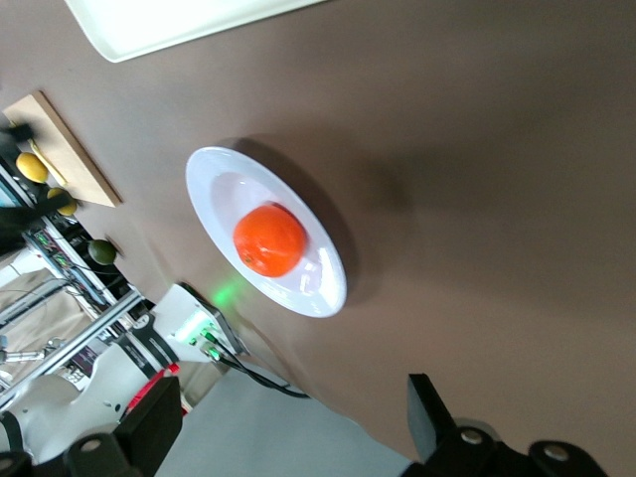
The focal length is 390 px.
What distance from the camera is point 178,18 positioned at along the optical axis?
316 millimetres

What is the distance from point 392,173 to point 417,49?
8.9cm

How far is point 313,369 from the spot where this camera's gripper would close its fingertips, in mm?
533

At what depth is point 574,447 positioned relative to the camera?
3.77 inches

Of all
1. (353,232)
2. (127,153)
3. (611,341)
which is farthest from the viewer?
(127,153)

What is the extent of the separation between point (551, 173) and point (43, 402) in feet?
3.03

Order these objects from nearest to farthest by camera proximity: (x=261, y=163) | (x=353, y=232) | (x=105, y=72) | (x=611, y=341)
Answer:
(x=611, y=341) → (x=353, y=232) → (x=261, y=163) → (x=105, y=72)

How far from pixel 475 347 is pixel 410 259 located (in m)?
0.10

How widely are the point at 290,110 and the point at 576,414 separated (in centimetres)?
34.1

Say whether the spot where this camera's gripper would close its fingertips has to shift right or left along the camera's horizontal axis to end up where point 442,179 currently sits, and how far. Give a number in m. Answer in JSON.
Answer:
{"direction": "right", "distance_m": 0.092}

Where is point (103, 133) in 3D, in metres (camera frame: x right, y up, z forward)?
(-0.342, 0.168, 0.602)

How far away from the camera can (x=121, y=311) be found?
4.795 feet

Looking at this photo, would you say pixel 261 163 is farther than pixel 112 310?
No

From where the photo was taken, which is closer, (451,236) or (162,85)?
(451,236)

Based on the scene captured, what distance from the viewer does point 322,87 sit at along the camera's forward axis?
27.0cm

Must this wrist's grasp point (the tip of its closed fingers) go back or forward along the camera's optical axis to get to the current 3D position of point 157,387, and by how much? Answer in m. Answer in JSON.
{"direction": "back", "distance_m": 0.027}

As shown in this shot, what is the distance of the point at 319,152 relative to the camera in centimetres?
31.4

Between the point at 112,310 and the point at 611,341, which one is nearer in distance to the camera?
the point at 611,341

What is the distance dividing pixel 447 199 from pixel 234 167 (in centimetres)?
19.7

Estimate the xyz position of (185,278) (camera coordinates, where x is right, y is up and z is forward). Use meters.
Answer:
(-0.297, -0.085, 0.845)

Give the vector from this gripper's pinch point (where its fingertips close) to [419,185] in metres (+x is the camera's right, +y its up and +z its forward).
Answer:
(0.080, 0.098, 0.106)

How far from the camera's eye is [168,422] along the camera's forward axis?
136mm

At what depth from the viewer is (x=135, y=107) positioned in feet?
1.56

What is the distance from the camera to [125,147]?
579 mm

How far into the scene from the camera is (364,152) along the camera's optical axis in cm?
28.4

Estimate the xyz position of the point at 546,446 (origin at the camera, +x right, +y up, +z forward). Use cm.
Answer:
(5.8, -5.4, 9.9)

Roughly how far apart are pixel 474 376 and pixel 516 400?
0.133 feet
